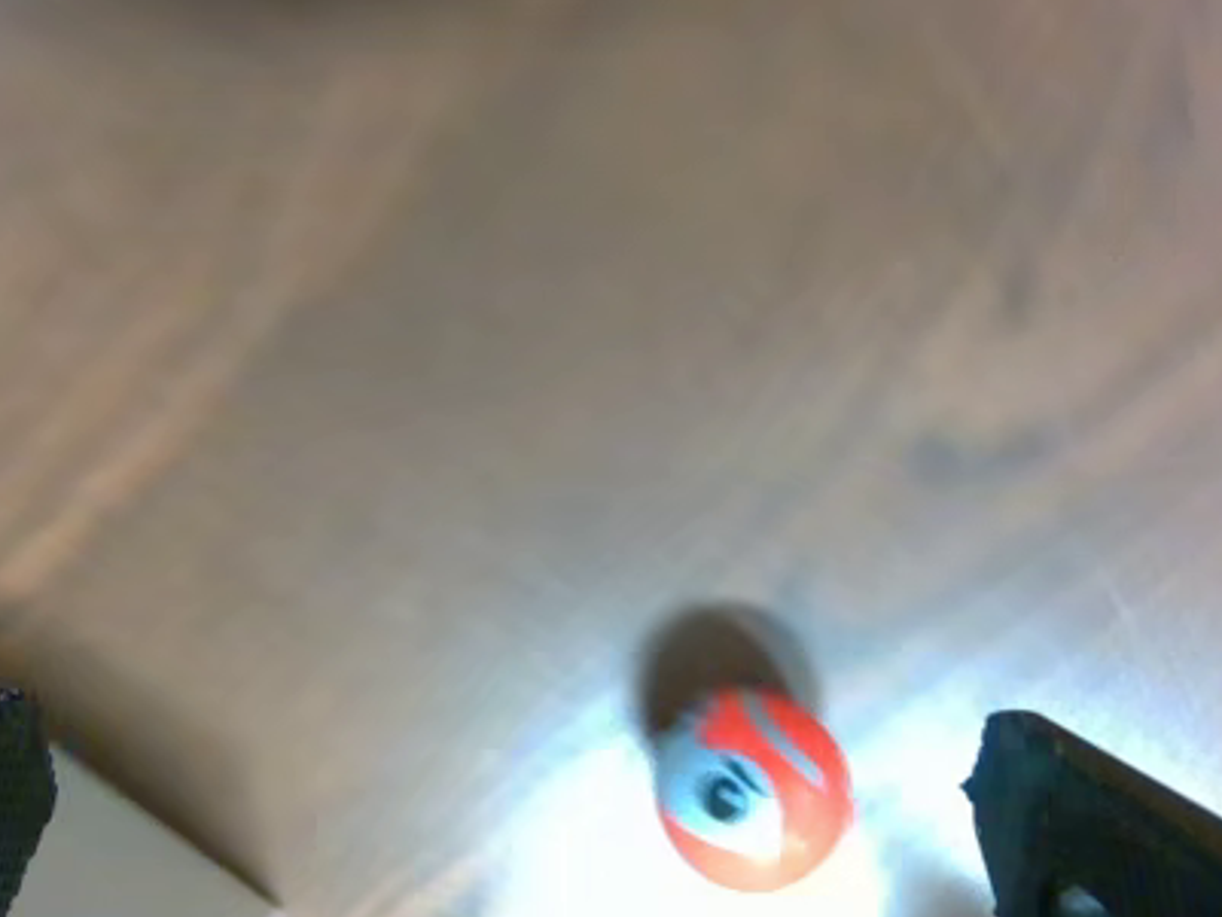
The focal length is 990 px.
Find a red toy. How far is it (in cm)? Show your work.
Position in the image: (751, 772)
Edge pixels: (679, 852), (822, 729)
Apparent size = √((822 − 679)² + (852 − 729)²) = 189 px
True size ≈ 5.4 cm
Distance from the camera = focal length × true size / apparent size = 990 × 5.4 / 189 = 28.3 cm
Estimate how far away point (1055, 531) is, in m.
0.31
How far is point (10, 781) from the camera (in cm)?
9.2
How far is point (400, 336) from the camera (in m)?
0.34
